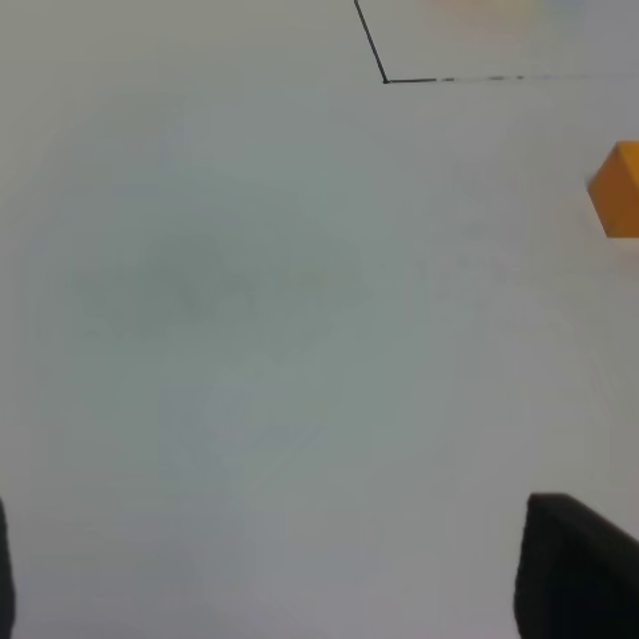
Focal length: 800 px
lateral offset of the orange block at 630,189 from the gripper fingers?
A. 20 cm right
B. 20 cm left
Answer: A
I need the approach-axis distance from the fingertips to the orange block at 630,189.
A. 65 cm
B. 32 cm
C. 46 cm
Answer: B
